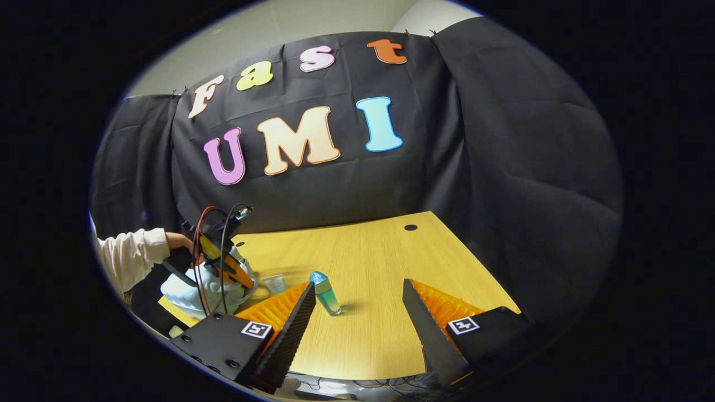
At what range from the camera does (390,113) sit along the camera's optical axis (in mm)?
766

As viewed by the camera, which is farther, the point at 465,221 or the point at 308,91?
the point at 465,221

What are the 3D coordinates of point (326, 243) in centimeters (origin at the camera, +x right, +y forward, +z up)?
(-13.0, 72.8, -17.5)

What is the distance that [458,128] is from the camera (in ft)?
2.54

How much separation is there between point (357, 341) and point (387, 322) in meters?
0.08

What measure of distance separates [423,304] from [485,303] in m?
0.34

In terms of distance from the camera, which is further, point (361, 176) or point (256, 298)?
point (361, 176)

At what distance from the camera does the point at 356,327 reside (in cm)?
30.6

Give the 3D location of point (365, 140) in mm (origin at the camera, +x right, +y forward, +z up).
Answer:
(36, 792, 348)

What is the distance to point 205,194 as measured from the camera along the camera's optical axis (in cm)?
83.6

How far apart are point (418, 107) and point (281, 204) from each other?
0.90 metres

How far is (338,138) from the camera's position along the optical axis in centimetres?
78.8

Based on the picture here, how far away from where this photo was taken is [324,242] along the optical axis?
2.421ft

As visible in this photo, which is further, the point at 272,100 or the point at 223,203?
the point at 223,203

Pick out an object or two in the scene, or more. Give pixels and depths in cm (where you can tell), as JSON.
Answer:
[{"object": "black cloth wall", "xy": [503, 168], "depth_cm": 59.9}, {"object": "white sleeve", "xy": [131, 258]}, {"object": "suitcase", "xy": [186, 293]}, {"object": "table", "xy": [380, 250], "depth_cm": 61.1}, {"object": "bottle", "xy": [326, 293], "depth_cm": 31.3}, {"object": "tube", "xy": [275, 283], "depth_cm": 33.1}]

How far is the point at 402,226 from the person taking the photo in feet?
2.50

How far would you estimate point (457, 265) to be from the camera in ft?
1.44

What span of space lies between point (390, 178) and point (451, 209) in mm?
394
